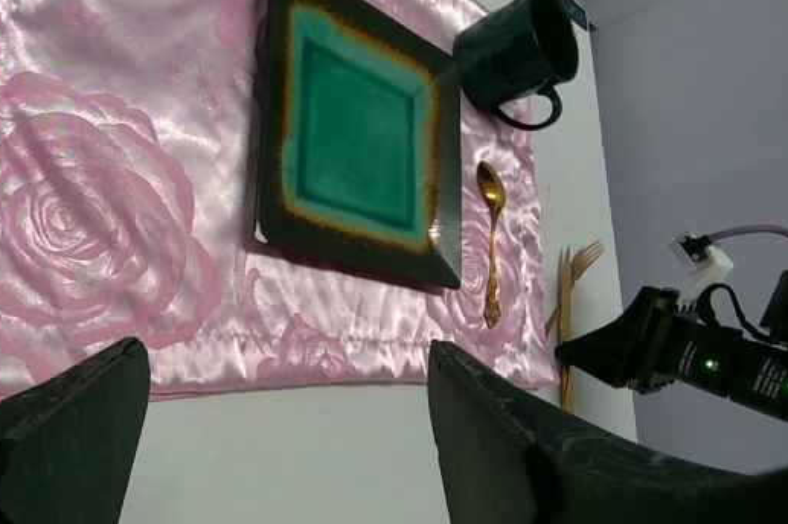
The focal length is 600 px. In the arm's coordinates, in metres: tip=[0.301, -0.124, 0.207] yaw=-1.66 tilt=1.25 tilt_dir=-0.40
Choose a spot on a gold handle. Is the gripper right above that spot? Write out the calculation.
Gold handle: at (493, 311)
Spot straight below the gripper: (30, 389)
Error right in the picture ≈ 0.395 m
Error up in the picture ≈ 0.091 m
Picture right, in the arm's axes = (cos(yaw), sin(yaw)) = (cos(-1.66), sin(-1.66)) = (-0.089, -0.996)
Picture up, in the arm's axes = (-sin(yaw), cos(yaw)) = (0.996, -0.089)
Move = error right × picture right + error up × picture up = 0.395 × (-0.089, -0.996) + 0.091 × (0.996, -0.089) = (0.055, -0.402) m
Goal = tip + move = (0.301, -0.124) + (0.055, -0.402) = (0.356, -0.526) m
Distance to move = √(0.055² + (-0.402)²) = 0.406 m
Lined up (within 0.02 m)? 0.406 ≥ 0.02, so no
